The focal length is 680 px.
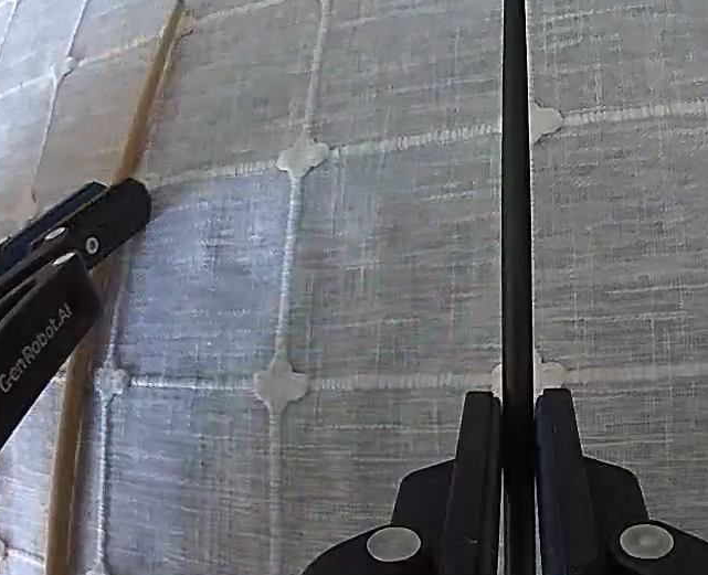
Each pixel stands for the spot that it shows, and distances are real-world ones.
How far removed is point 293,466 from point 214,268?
6.9 centimetres

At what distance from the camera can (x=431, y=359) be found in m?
0.175

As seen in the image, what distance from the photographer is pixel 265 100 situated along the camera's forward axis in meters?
0.227

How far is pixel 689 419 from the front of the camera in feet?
0.461

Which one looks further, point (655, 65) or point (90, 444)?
point (90, 444)

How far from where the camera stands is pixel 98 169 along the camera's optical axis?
0.258 metres

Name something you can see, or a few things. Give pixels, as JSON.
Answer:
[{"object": "thin black chopstick", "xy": [515, 169]}]

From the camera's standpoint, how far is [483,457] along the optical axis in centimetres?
8.9

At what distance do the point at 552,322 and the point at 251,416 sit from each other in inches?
3.58

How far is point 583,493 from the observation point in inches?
3.09

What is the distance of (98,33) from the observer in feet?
0.941

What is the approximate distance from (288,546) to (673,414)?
0.108m

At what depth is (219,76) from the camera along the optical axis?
0.241 m

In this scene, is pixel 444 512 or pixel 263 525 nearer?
pixel 444 512

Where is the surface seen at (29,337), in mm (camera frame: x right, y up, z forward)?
(-78, -13, 149)

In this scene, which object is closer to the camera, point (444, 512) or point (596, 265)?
point (444, 512)

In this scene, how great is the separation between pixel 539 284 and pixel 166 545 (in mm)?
140

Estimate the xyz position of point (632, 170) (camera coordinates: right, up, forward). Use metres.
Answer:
(0.071, 0.030, 0.162)
